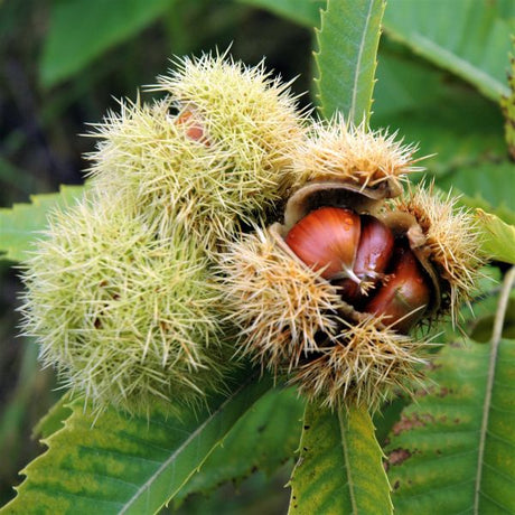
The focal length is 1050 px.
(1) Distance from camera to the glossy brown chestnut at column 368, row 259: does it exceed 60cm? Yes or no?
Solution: No.
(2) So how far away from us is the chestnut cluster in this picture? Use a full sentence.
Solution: In camera coordinates, the chestnut cluster has a depth of 29.7cm.
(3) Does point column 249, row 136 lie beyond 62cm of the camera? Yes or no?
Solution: No.
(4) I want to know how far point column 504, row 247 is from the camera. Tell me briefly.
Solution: From the lens, point column 504, row 247 is about 29.9cm away.
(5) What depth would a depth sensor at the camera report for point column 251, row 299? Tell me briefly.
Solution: The depth at point column 251, row 299 is 28.8cm.
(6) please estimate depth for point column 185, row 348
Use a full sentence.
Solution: The distance between the lens and point column 185, row 348 is 29.1cm.
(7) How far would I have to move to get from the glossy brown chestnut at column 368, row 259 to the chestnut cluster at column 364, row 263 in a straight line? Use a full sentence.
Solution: The direct distance between the glossy brown chestnut at column 368, row 259 and the chestnut cluster at column 364, row 263 works out to 0.2cm.
